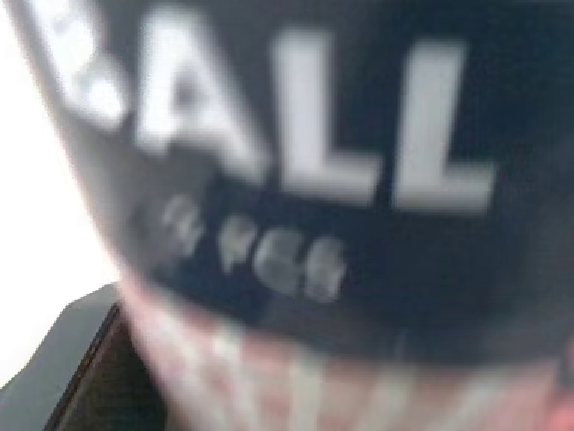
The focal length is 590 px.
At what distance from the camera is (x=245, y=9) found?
1.86 inches

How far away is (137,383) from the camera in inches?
2.88

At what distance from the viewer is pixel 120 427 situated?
0.069 m

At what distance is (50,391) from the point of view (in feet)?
0.205

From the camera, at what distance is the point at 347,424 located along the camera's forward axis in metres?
0.056
